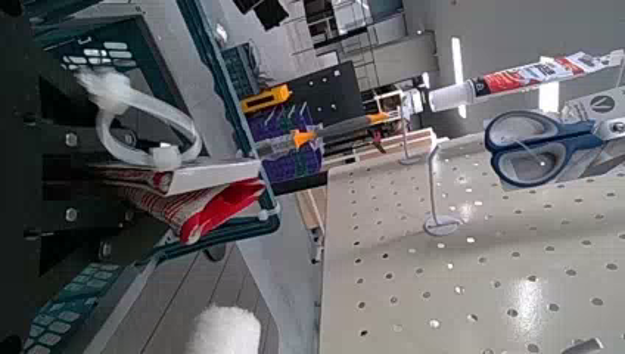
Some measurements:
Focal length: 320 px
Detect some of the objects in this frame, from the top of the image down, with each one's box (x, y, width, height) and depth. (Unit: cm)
1. red and white tube: [429, 50, 196, 62]; 40.9 cm
2. blue scissors: [485, 111, 121, 76]; 28.0 cm
3. teal plastic basket: [24, 264, 97, 90]; 21.9 cm
4. white fluffy object: [186, 305, 75, 49]; 17.5 cm

